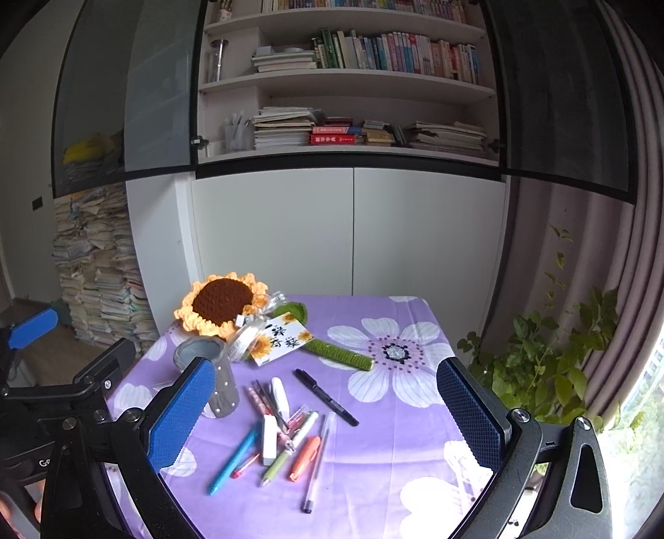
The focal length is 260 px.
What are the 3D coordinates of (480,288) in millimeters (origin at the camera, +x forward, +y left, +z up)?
(871, -554, -66)

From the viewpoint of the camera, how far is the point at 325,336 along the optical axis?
0.499 meters

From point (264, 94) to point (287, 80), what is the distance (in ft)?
0.470

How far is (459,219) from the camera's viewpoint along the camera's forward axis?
78.2 centimetres

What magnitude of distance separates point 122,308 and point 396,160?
1.331 metres

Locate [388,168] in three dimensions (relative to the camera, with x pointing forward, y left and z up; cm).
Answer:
(74.7, -17.2, 30.8)

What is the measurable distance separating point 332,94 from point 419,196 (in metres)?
0.580

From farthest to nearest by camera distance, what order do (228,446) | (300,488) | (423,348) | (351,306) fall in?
1. (351,306)
2. (423,348)
3. (228,446)
4. (300,488)

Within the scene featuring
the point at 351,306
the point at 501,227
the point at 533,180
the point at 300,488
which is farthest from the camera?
the point at 501,227

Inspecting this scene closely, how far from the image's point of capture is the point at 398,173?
2.420 feet

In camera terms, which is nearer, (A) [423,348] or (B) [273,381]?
(B) [273,381]

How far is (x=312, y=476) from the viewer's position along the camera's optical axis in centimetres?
22.9

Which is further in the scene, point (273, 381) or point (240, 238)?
point (240, 238)

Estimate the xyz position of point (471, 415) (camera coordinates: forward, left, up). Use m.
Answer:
(0.074, -0.050, -0.051)

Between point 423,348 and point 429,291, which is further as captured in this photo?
point 429,291

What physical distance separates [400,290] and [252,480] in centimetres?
75.3

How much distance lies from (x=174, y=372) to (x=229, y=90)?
0.876m

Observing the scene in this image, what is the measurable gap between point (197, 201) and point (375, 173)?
575 millimetres

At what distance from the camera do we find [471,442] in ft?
0.229

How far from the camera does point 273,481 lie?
22.2 centimetres

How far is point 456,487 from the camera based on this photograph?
0.650 feet

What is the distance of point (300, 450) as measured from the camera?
0.267m

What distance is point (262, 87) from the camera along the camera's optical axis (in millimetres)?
762
